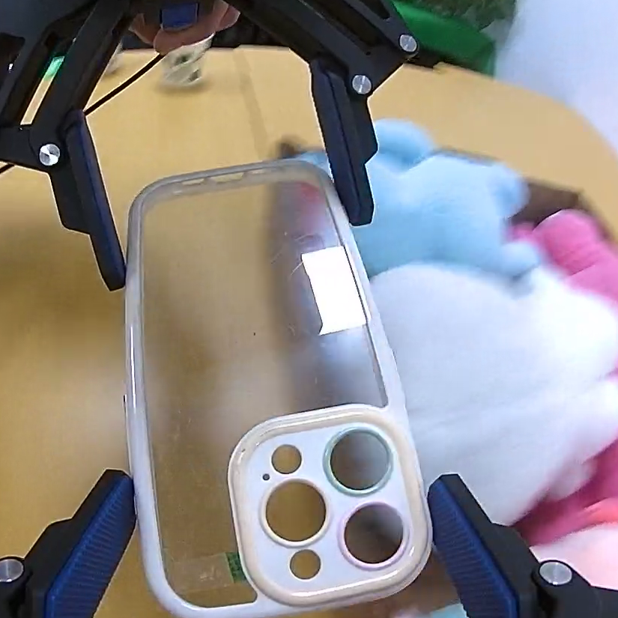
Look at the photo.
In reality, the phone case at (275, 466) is 0.086m wide.
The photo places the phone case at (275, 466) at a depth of 0.131m.
